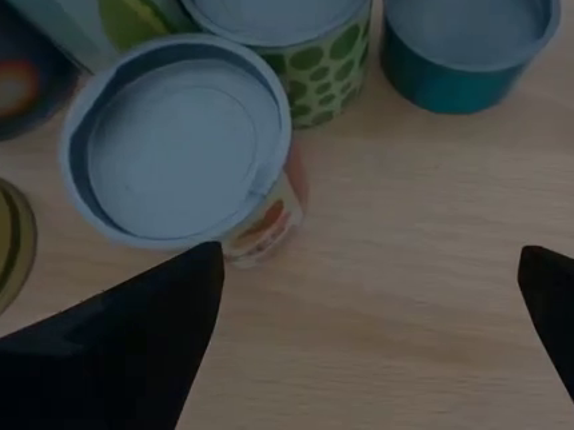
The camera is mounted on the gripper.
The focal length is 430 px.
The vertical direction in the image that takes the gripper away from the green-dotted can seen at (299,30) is down.
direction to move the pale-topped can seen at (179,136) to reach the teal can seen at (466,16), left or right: right
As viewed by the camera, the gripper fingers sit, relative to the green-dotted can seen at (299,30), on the right.
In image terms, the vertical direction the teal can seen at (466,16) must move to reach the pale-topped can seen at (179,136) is down.
